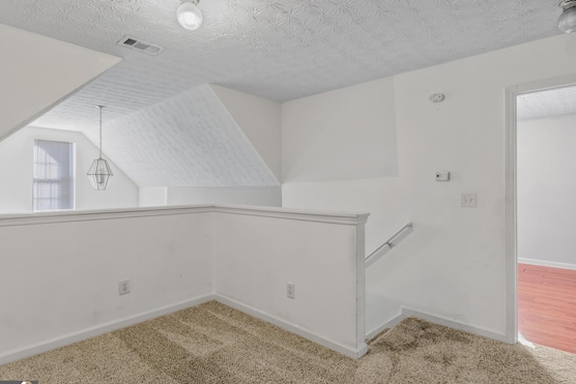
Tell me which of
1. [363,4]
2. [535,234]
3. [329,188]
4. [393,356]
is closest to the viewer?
[363,4]

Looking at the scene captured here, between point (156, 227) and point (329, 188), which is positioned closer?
point (156, 227)

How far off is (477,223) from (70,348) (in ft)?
10.7

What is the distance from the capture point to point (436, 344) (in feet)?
7.67

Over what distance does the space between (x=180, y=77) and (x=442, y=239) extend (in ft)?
9.77

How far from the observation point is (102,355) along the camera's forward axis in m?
2.24

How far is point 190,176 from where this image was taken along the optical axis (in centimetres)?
549

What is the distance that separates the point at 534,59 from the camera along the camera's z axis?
7.27 ft

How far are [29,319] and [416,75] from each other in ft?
12.0

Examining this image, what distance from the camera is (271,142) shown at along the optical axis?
13.3 feet

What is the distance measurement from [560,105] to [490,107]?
2.38 metres

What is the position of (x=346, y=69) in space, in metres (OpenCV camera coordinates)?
(0.56, -1.16, 2.86)

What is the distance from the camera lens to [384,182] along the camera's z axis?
3.11 m

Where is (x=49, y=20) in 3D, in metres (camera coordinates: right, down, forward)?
(-1.53, -1.11, 2.04)

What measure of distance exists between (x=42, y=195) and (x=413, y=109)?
260 inches

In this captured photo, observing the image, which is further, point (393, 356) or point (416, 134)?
point (416, 134)

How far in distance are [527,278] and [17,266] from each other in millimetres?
5401

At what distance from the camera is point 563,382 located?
1.86 metres

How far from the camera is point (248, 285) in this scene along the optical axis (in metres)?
2.92

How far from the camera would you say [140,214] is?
2.77 meters

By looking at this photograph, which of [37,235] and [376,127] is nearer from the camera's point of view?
[37,235]

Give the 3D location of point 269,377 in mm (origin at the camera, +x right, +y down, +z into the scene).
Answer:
(-106, 1135, 1945)

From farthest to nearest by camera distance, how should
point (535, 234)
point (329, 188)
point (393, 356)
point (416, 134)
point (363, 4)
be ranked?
point (535, 234) → point (329, 188) → point (416, 134) → point (393, 356) → point (363, 4)
